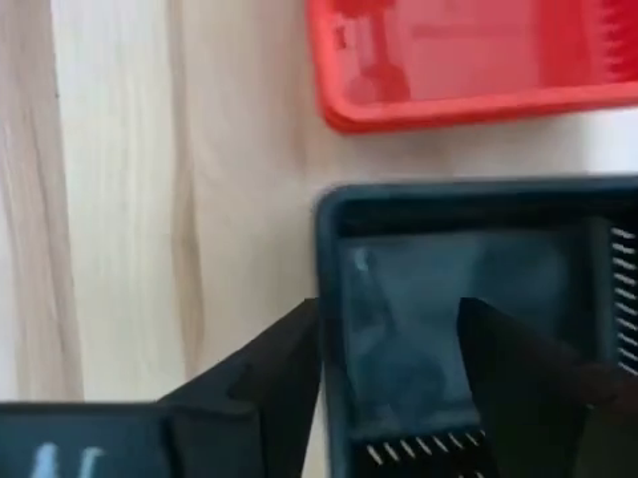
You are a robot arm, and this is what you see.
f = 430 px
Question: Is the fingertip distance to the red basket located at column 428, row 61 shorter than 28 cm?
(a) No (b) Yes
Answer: b

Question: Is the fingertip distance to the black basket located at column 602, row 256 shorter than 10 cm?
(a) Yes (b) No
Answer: b

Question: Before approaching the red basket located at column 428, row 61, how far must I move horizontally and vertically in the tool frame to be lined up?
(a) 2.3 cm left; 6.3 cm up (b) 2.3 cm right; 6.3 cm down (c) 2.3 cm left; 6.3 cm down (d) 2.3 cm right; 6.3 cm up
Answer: d

